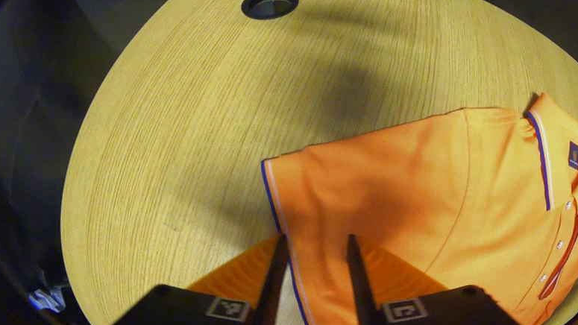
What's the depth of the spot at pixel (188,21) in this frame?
In camera coordinates, the spot at pixel (188,21) has a depth of 19.4 centimetres.
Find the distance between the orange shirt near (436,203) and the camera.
The orange shirt near (436,203) appears at a camera distance of 14.2 centimetres.
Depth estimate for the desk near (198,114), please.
Looking through the camera, the desk near (198,114) is about 17.4 centimetres away.
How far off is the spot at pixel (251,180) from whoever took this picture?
Measured from the camera, the spot at pixel (251,180) is 16.3 centimetres away.
